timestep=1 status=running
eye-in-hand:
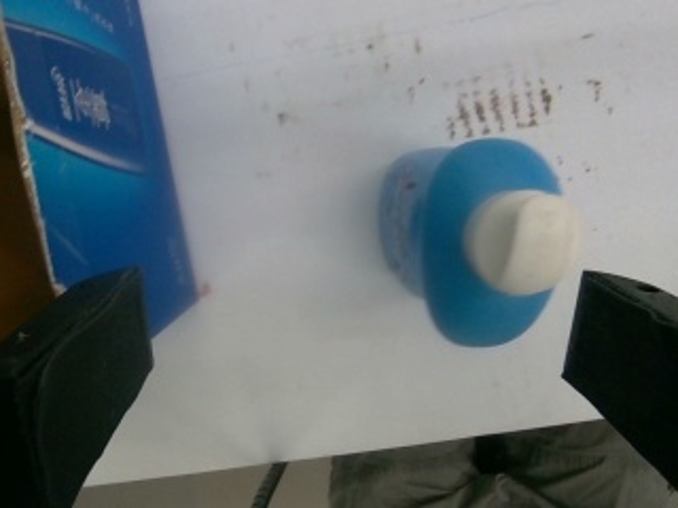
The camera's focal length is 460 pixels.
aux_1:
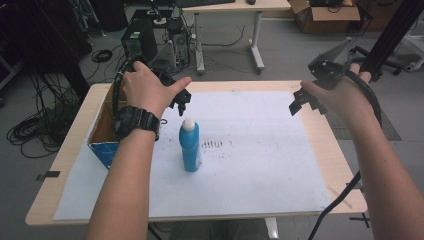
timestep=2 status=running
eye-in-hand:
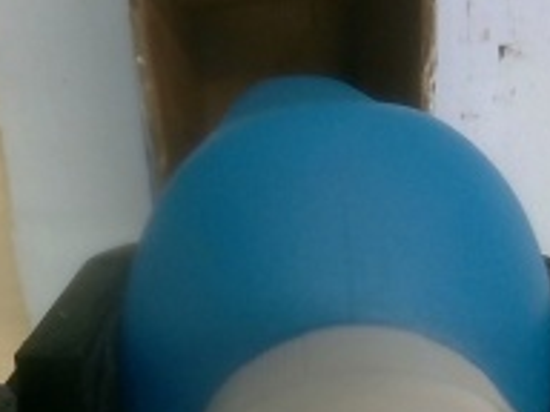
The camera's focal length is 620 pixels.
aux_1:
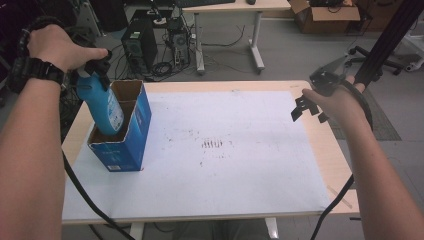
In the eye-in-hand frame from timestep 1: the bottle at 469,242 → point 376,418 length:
23.9cm
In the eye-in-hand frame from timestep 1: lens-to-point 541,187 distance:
16.3cm
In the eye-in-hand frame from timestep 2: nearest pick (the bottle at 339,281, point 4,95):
the bottle at 339,281
